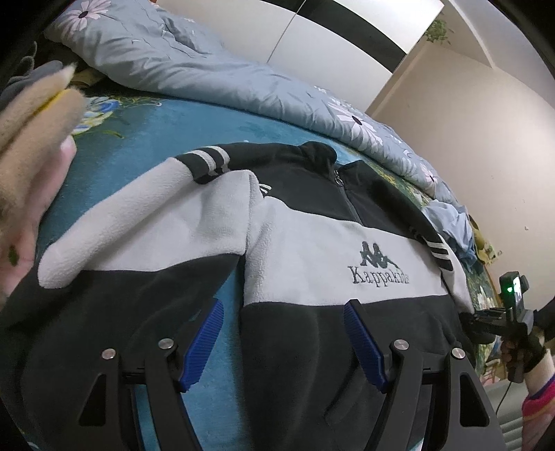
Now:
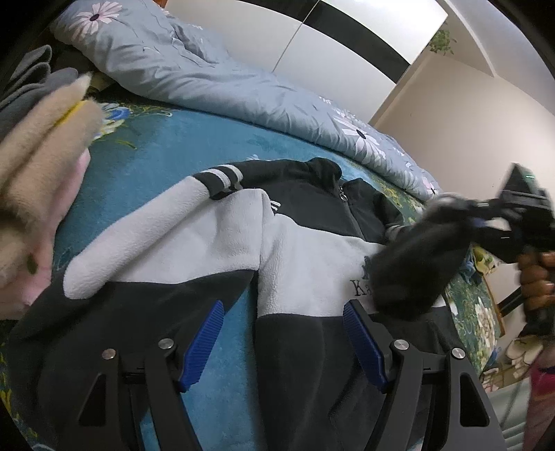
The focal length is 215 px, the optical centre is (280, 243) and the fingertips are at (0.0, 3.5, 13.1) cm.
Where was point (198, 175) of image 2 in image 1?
[180, 156]
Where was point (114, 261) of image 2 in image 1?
[89, 247]
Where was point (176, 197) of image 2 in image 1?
[155, 179]
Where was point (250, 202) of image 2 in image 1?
[236, 184]
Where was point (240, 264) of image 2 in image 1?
[224, 248]
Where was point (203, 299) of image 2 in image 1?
[185, 287]
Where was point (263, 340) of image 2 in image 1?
[250, 331]
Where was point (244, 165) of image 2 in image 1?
[232, 147]
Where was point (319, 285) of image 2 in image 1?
[312, 272]
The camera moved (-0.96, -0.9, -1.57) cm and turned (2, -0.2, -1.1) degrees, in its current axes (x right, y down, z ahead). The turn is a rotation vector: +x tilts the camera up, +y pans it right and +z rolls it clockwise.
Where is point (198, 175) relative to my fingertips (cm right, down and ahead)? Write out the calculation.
Match in image 1: (180, 156)
Lens distortion: too large to triangulate
Depth by eye ≈ 18.3 cm
Right of the camera ≈ -7.7 cm
Down from the camera ≈ -6.5 cm
From the fingertips = (right, down, depth) − fingertips = (-7.7, -6.5, 18.3) − (0.0, 3.5, 13.1) = (-7.7, -10.0, 5.2) cm
Would closing now pinch that exact spot? no
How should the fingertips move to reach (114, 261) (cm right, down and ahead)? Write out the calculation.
Match in image 1: (89, 247)
Lens distortion: too large to triangulate
Depth by eye ≈ 11.6 cm
Right of the camera ≈ -11.5 cm
Down from the camera ≈ 1.2 cm
From the fingertips = (right, down, depth) − fingertips = (-11.5, 1.2, 11.6) − (0.0, 3.5, 13.1) = (-11.5, -2.3, -1.5) cm
Would closing now pinch that exact spot? no
